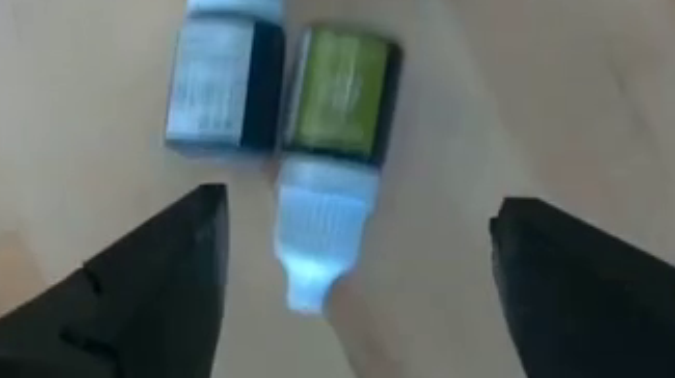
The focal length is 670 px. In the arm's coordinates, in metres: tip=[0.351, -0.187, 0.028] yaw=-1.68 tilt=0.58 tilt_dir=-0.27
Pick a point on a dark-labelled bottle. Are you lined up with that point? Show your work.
Dark-labelled bottle: pixel (227, 50)
Where the gripper would land: (360, 219)
Offset right in the picture ≈ -0.023 m
Offset up in the picture ≈ 0.028 m
Picture right, in the arm's axes = (cos(yaw), sin(yaw)) = (cos(-1.68), sin(-1.68)) = (-0.109, -0.994)
Picture up, in the arm's axes = (-sin(yaw), cos(yaw)) = (0.994, -0.109)
Move = offset right × picture right + offset up × picture up = -0.023 × (-0.109, -0.994) + 0.028 × (0.994, -0.109) = (0.030, 0.020) m
Target = tip + move = (0.351, -0.187) + (0.030, 0.020) = (0.381, -0.167) m
Length of the move = √(0.030² + 0.020²) = 0.036 m
Lined up (within 0.02 m)? 0.036 ≥ 0.02, so no
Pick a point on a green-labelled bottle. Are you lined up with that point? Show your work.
Green-labelled bottle: pixel (331, 152)
Where the gripper would land: (360, 219)
Offset right in the picture ≈ -0.005 m
Offset up in the picture ≈ 0.011 m
Picture right, in the arm's axes = (cos(yaw), sin(yaw)) = (cos(-1.68), sin(-1.68)) = (-0.109, -0.994)
Picture up, in the arm's axes = (-sin(yaw), cos(yaw)) = (0.994, -0.109)
Move = offset right × picture right + offset up × picture up = -0.005 × (-0.109, -0.994) + 0.011 × (0.994, -0.109) = (0.011, 0.004) m
Target = tip + move = (0.351, -0.187) + (0.011, 0.004) = (0.362, -0.183) m
Length of the move = √(0.011² + 0.004²) = 0.012 m
Lined up (within 0.02 m)? 0.012 < 0.02, so yes
